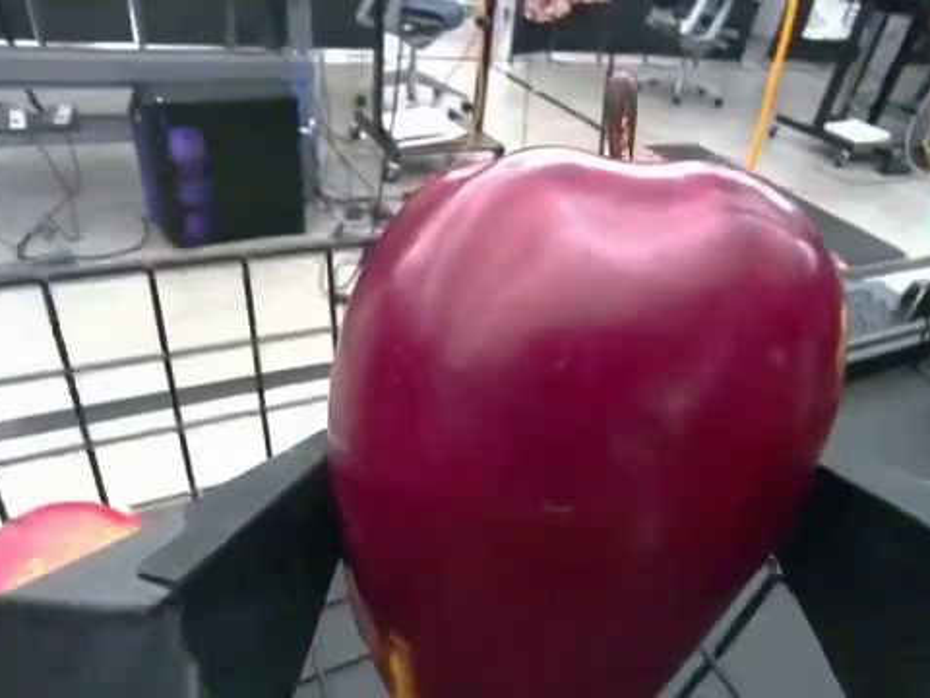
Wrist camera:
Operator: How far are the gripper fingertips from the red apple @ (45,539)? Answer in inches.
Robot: roughly 6.0 inches
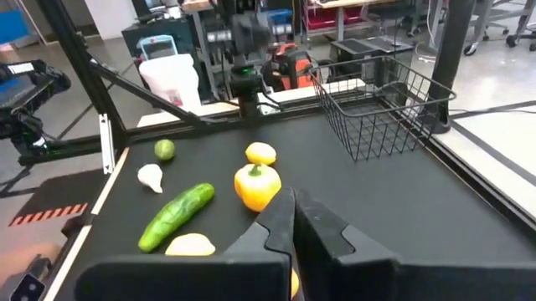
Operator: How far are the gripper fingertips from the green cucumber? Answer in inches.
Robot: roughly 16.1 inches
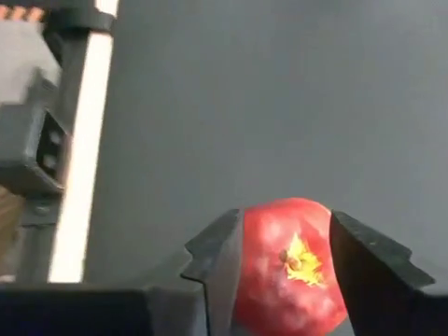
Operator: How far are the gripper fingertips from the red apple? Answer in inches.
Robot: roughly 1.9 inches
